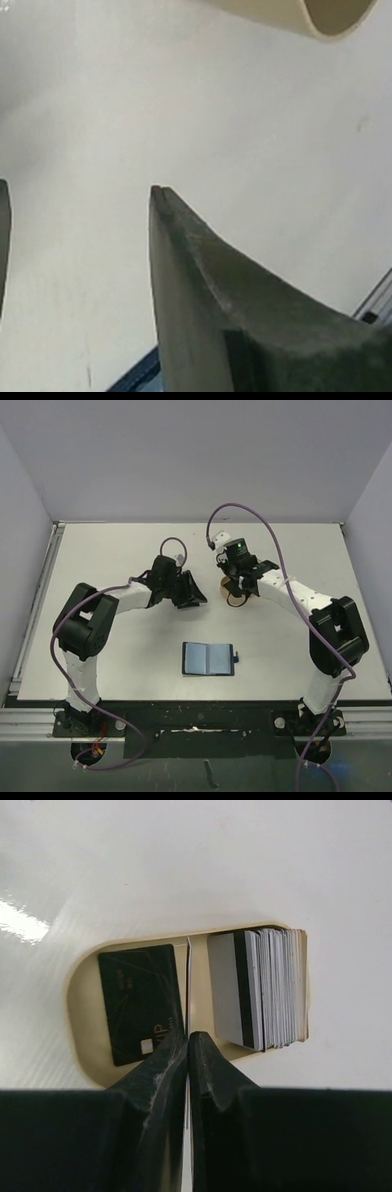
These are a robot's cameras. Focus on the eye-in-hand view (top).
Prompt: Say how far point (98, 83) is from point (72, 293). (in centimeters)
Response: 7.5 cm.

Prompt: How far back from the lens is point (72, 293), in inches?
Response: 8.7 in.

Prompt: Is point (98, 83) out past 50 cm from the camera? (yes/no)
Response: No.

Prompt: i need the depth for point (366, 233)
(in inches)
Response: 20.2 in.

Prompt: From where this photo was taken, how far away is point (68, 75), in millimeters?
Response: 177 mm.

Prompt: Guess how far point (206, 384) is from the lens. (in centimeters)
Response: 7.3 cm.

